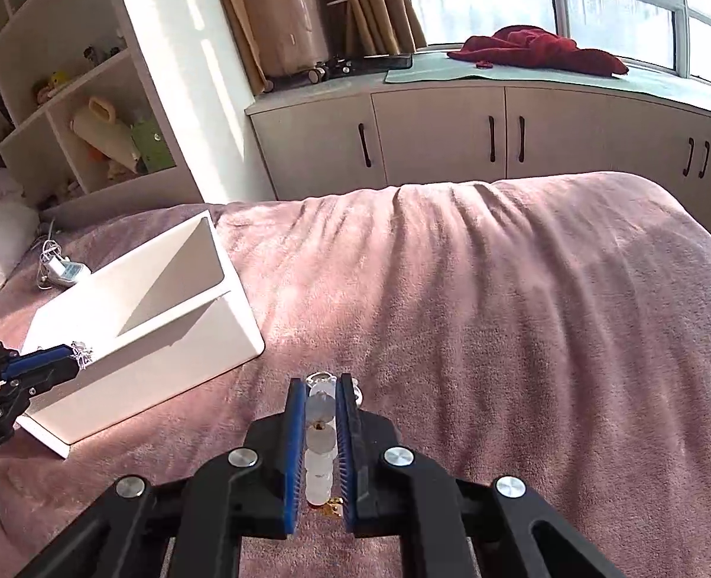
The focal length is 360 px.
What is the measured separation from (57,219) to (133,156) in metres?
0.46

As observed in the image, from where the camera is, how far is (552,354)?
26.7 centimetres

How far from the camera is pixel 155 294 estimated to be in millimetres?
424

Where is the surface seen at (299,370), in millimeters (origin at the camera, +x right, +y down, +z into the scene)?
(-51, 76, 329)

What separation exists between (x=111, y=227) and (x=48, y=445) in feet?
1.84

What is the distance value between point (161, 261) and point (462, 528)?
44.5cm

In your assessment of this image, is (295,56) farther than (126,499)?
Yes

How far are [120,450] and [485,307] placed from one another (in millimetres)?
385

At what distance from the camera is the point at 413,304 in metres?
0.35

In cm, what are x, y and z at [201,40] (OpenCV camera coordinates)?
(-36.4, -62.3, 68.8)

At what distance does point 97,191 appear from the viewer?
0.76 meters

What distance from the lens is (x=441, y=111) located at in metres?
0.85

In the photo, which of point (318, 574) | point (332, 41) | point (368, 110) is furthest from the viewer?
point (332, 41)

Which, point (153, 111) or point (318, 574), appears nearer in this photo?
point (318, 574)

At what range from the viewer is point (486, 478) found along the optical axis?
0.718 ft

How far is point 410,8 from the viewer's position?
1.05 metres

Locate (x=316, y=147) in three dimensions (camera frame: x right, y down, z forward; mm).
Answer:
(-106, -405, 981)

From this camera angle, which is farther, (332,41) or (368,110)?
(332,41)

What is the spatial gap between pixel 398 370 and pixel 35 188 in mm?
1278

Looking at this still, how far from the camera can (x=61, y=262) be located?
600 millimetres

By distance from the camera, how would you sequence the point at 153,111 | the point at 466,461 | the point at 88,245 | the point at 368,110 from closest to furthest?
the point at 466,461 < the point at 153,111 < the point at 88,245 < the point at 368,110

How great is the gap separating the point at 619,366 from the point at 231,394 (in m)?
0.35

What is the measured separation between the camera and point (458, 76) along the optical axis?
2.637ft
